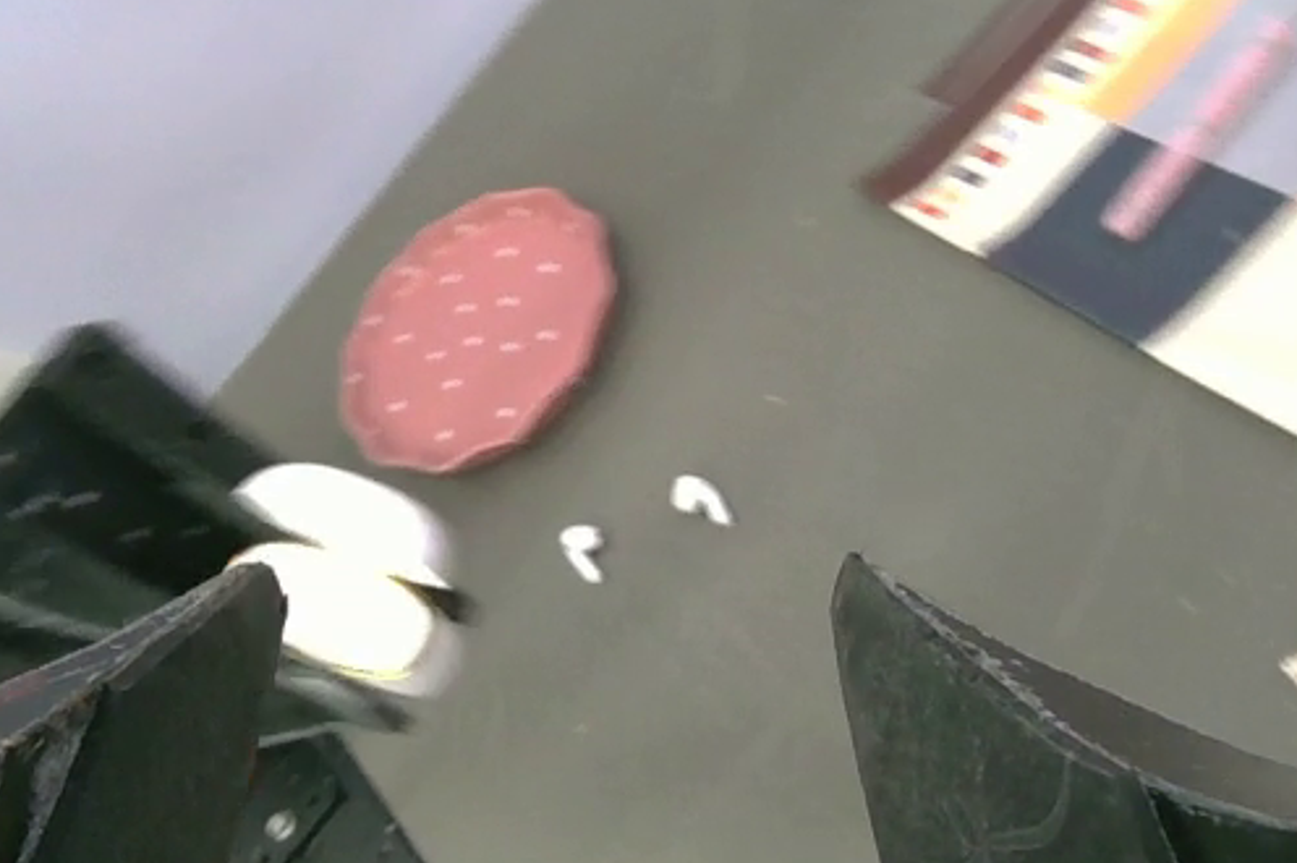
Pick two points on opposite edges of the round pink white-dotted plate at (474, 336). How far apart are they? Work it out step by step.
Physical size ≈ 19.6 cm
Edges: (367, 453), (589, 212)
Size in pixels = √((589 - 367)² + (453 - 212)²) = 328 px
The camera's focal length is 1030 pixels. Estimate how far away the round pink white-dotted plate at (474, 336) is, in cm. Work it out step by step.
Depth = focal length × physical size / size in pixels = 1030 × 19.6 / 328 = 61.5 cm
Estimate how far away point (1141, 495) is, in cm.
40.0
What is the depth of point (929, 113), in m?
0.536
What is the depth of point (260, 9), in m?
0.712
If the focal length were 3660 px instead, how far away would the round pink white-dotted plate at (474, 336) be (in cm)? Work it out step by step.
Depth = focal length × physical size / size in pixels = 3660 × 19.6 / 328 = 218.7 cm
